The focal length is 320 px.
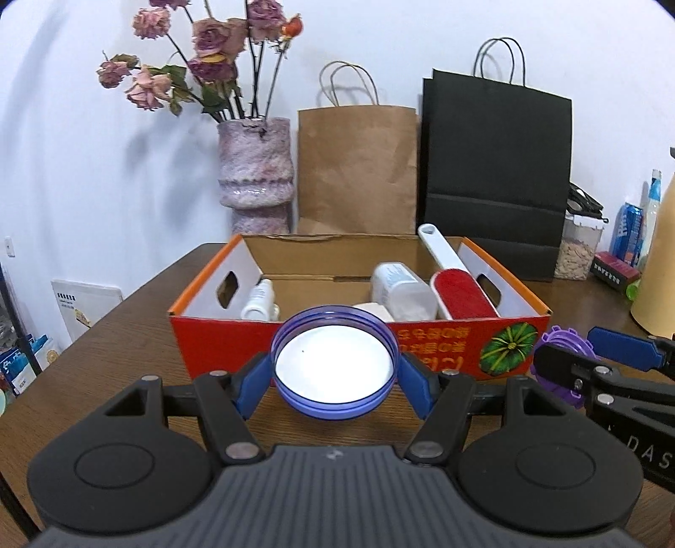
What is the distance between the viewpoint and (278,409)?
234mm

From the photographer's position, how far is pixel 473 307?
29.5cm

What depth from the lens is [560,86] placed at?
416 millimetres

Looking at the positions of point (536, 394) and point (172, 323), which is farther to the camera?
point (172, 323)

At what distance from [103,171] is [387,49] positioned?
0.729 meters

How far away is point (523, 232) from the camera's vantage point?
446mm

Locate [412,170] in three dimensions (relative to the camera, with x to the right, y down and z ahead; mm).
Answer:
(125, -183, 483)

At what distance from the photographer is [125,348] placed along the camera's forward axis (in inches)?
11.47

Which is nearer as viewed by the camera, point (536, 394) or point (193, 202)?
point (536, 394)

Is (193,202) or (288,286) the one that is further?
(193,202)

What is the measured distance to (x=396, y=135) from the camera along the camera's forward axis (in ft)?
1.534

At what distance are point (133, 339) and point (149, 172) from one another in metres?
0.481

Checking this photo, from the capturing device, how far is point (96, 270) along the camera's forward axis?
749 millimetres

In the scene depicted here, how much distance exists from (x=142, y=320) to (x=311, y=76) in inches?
19.54

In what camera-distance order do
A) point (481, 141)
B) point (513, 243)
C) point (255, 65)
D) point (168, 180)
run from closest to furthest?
point (255, 65), point (481, 141), point (513, 243), point (168, 180)

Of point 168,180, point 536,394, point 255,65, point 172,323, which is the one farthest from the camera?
point 168,180

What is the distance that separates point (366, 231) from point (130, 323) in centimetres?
38.5

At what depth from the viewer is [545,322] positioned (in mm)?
233

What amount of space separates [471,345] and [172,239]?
0.678m

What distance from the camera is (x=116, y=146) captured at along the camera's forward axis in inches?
23.10

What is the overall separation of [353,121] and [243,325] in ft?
1.308

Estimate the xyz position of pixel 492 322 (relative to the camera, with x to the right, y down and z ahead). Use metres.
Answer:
(0.125, 0.033, 0.229)

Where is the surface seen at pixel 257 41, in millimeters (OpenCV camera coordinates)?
(-106, -328, 327)
